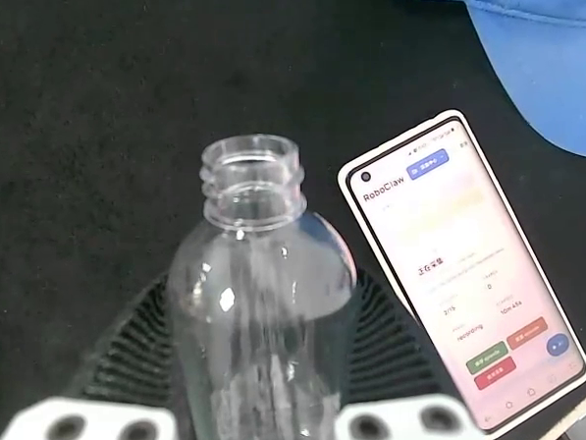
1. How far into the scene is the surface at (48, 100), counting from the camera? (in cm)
~22.1 cm
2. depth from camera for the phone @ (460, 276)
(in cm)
~24.0 cm
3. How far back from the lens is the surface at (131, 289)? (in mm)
~220 mm
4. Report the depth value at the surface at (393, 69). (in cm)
~24.0 cm
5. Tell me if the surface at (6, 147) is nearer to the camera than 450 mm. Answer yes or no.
Yes
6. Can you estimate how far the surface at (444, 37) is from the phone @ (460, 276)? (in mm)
~132 mm
